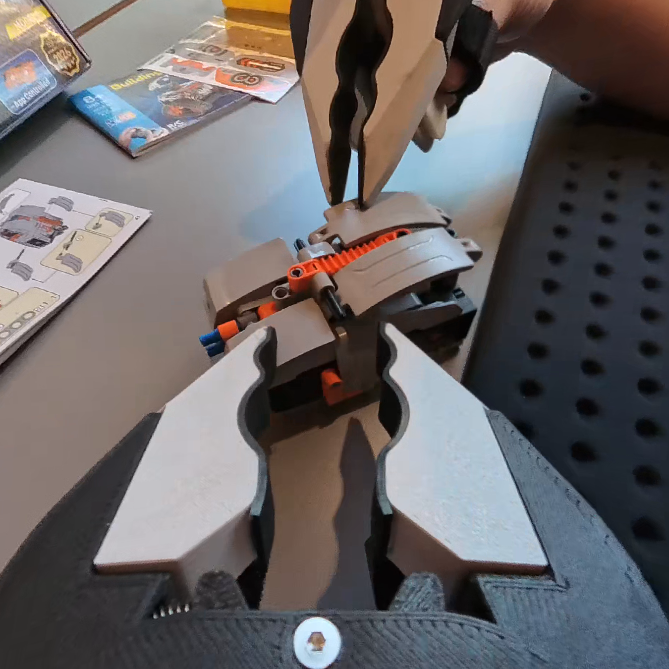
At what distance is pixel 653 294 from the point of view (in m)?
0.205

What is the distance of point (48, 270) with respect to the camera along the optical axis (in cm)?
25.9

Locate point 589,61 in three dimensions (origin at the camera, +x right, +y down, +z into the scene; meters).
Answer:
(0.165, -0.174, 0.277)

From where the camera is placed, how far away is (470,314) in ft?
0.593

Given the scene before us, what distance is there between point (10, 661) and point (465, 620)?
0.196 ft

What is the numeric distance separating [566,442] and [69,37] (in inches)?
18.97

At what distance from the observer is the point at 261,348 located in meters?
0.118

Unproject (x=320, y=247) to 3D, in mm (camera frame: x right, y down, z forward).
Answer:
(-6, -36, 174)

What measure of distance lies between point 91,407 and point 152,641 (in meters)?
0.187

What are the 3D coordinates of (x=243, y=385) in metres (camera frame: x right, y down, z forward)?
(-0.024, 0.014, 0.101)

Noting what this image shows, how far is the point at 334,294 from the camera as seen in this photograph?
0.516 ft

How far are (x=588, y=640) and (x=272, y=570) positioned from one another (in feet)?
0.435

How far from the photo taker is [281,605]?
0.148 m

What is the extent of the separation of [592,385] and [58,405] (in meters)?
0.260

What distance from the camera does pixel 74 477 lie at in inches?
7.11

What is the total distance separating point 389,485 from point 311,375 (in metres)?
0.094

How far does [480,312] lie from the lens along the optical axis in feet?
0.746

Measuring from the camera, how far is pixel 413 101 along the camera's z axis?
0.170 metres
